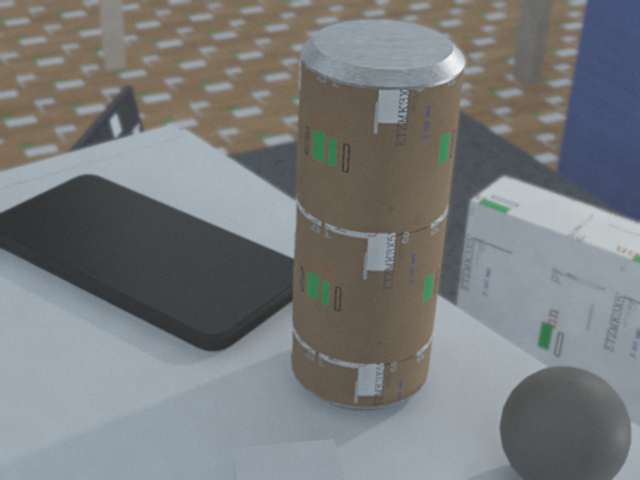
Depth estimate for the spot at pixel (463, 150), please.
Roughly 151.1 cm

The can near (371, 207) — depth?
Roughly 32.9 cm

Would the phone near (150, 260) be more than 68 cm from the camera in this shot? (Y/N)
N

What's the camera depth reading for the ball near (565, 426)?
Roughly 32.1 cm

